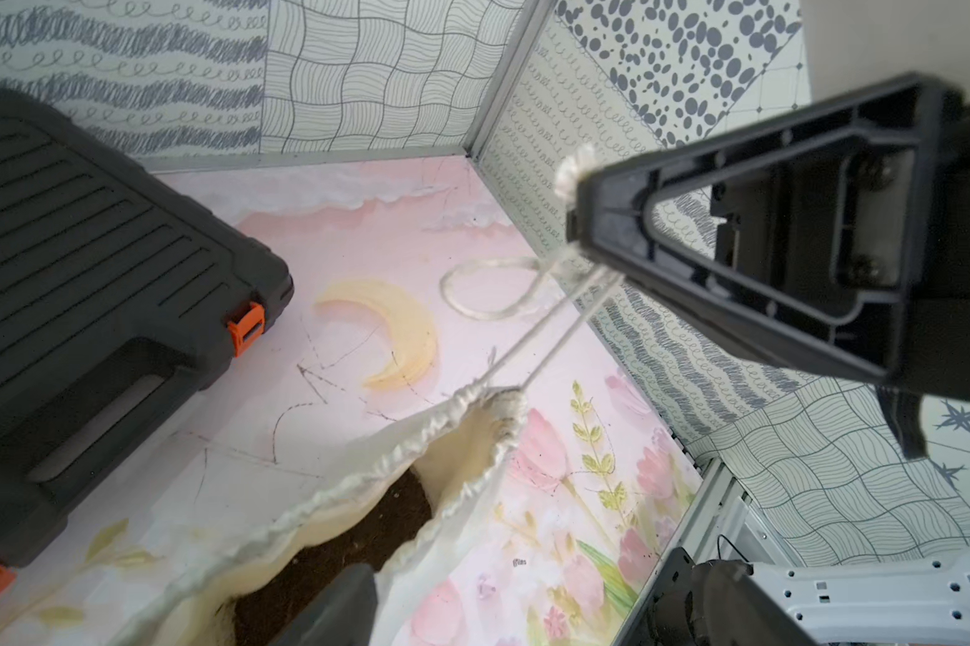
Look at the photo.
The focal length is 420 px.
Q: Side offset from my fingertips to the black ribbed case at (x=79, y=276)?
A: left 356 millimeters
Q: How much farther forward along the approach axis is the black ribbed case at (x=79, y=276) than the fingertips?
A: 250 millimeters
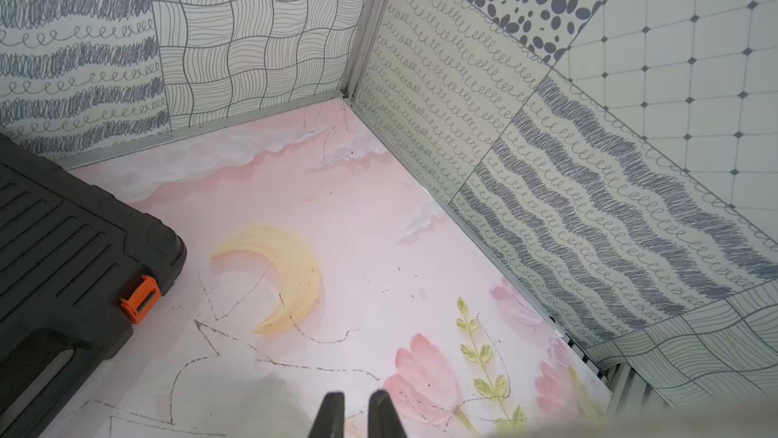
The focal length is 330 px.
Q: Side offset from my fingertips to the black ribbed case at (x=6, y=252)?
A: left 322 millimeters
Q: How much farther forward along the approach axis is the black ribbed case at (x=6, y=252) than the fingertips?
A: 195 millimeters
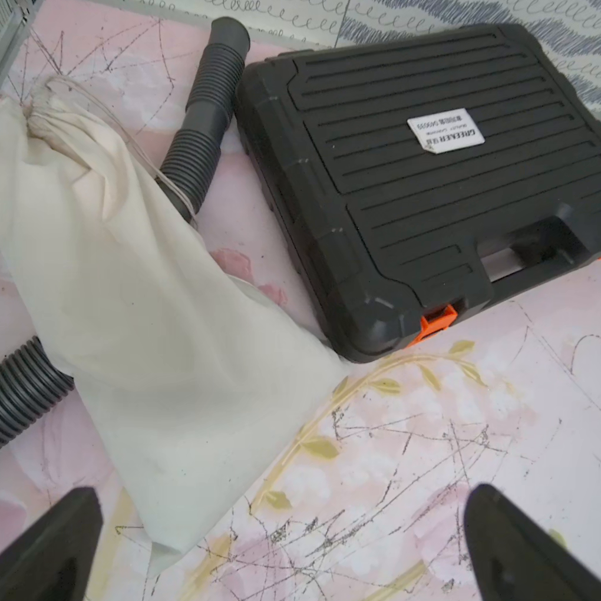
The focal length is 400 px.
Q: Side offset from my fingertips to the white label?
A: right 156 millimeters
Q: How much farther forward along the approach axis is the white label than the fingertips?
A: 333 millimeters
